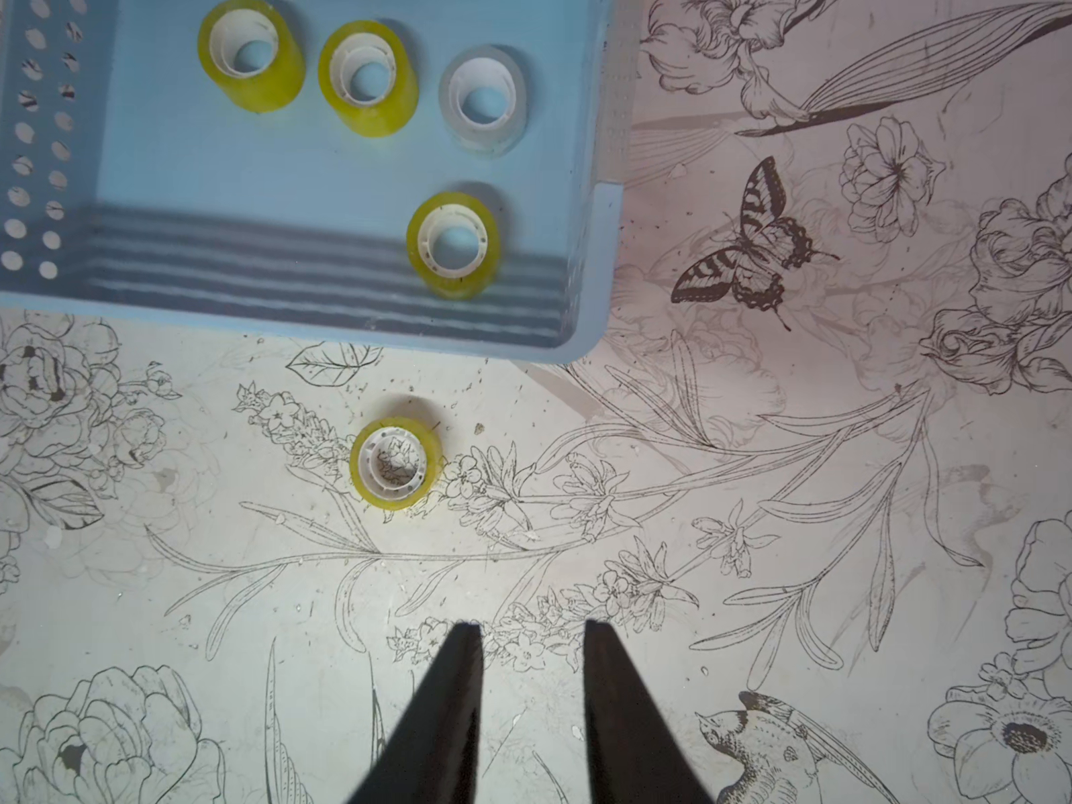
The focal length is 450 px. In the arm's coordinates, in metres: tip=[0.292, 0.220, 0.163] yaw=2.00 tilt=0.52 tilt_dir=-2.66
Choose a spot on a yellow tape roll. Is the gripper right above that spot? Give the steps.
Yellow tape roll: at (397, 456)
Where the gripper would land: (543, 510)
Offset right in the picture ≈ -0.082 m
Offset up in the picture ≈ 0.028 m
Picture right, in the arm's axes = (cos(yaw), sin(yaw)) = (cos(2.00), sin(2.00)) = (-0.416, 0.909)
Picture up, in the arm's axes = (-sin(yaw), cos(yaw)) = (-0.909, -0.416)
Move = offset right · picture right + offset up · picture up = -0.082 · (-0.416, 0.909) + 0.028 · (-0.909, -0.416) = (0.009, -0.086) m
Goal = tip + move = (0.292, 0.220) + (0.009, -0.086) = (0.301, 0.134) m
Distance to move = √(0.009² + (-0.086)²) = 0.086 m
Lined up (within 0.02 m)? 0.086 ≥ 0.02, so no
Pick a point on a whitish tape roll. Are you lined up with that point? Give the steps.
Whitish tape roll: at (482, 67)
Where the gripper would land: (543, 510)
Offset right in the picture ≈ -0.033 m
Offset up in the picture ≈ 0.222 m
Picture right, in the arm's axes = (cos(yaw), sin(yaw)) = (cos(2.00), sin(2.00)) = (-0.416, 0.909)
Picture up, in the arm's axes = (-sin(yaw), cos(yaw)) = (-0.909, -0.416)
Move = offset right · picture right + offset up · picture up = -0.033 · (-0.416, 0.909) + 0.222 · (-0.909, -0.416) = (-0.188, -0.122) m
Goal = tip + move = (0.292, 0.220) + (-0.188, -0.122) = (0.104, 0.098) m
Distance to move = √((-0.188)² + (-0.122)²) = 0.224 m
Lined up (within 0.02 m)? 0.224 ≥ 0.02, so no
